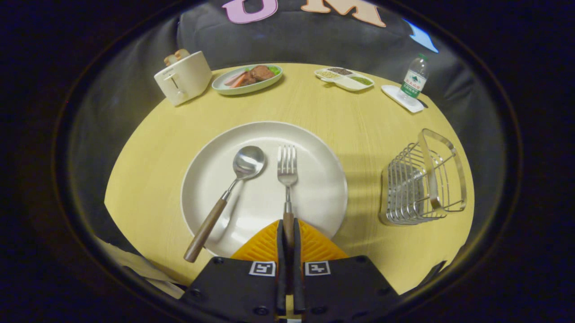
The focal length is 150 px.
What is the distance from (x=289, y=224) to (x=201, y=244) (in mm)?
100

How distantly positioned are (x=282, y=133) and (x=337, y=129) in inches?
3.95

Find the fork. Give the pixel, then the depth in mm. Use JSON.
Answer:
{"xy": [287, 179], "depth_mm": 184}

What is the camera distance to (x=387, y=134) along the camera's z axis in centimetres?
23.8

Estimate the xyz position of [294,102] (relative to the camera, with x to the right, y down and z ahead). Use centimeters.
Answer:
(0.7, -16.0, 29.2)

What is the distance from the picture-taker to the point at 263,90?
32.8 centimetres

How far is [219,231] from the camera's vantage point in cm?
15.6

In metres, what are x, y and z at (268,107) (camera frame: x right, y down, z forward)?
(-0.046, -0.143, 0.284)

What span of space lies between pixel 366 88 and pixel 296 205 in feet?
1.389

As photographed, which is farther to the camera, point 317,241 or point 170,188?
point 170,188

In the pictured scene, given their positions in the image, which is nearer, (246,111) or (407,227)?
(407,227)

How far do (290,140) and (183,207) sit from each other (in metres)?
0.187

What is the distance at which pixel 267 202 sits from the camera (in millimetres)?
180

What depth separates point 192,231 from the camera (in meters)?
0.130

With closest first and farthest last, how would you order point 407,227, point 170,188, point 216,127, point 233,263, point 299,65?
point 233,263 < point 407,227 < point 170,188 < point 216,127 < point 299,65

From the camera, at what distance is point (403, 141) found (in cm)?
22.8

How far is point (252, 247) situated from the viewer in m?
0.089

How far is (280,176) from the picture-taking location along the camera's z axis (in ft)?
0.613
